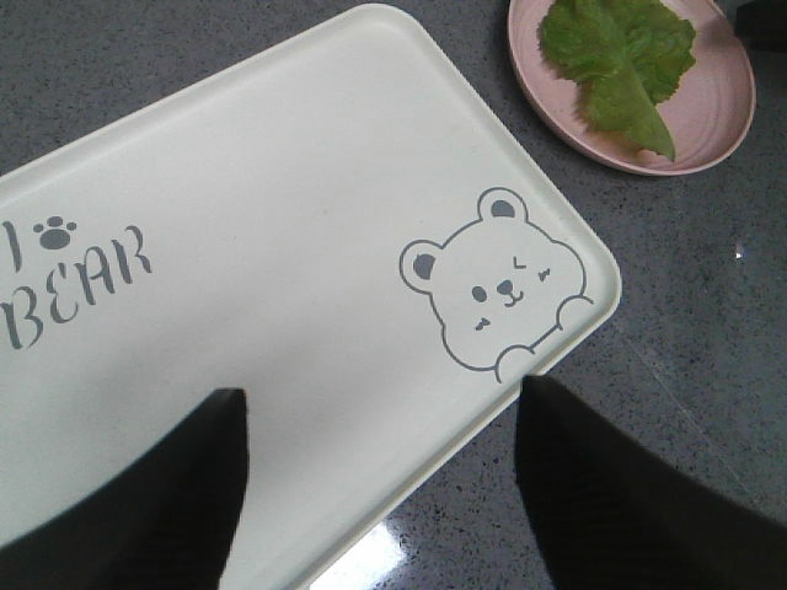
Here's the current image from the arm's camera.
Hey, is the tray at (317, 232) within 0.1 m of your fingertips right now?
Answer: Nope
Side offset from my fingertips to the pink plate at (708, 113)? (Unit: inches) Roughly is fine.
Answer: 10 in right
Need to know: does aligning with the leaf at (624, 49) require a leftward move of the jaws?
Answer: Nope
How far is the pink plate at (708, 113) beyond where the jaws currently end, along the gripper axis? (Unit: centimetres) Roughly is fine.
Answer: About 37 cm
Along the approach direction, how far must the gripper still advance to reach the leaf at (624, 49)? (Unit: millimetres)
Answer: About 370 mm
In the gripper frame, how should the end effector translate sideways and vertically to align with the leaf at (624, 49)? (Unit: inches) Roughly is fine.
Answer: 7 in right and 2 in up
